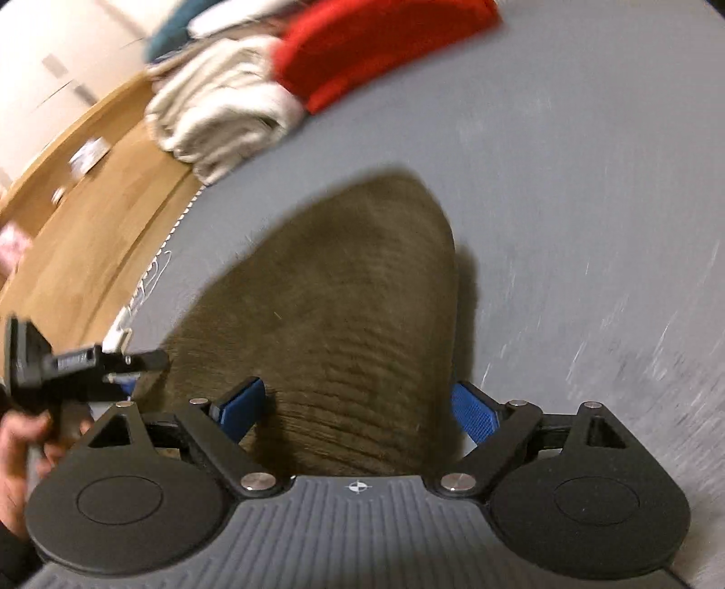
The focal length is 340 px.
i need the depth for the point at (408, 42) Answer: around 24.9 inches
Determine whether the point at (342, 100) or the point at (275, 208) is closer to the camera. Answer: the point at (275, 208)
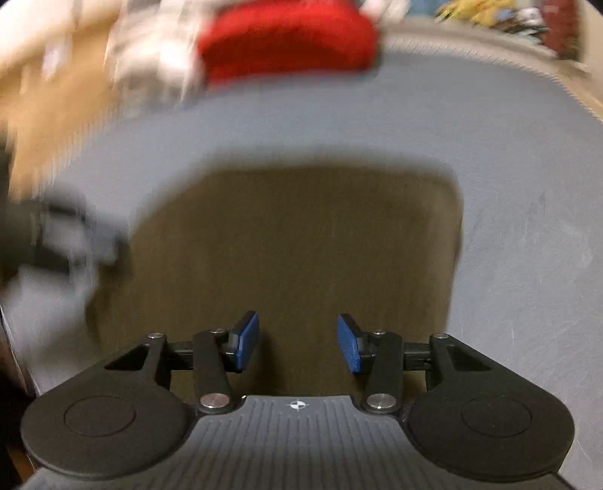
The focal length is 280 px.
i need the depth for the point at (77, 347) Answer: around 9.0 inches
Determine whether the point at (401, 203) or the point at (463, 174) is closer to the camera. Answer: the point at (401, 203)
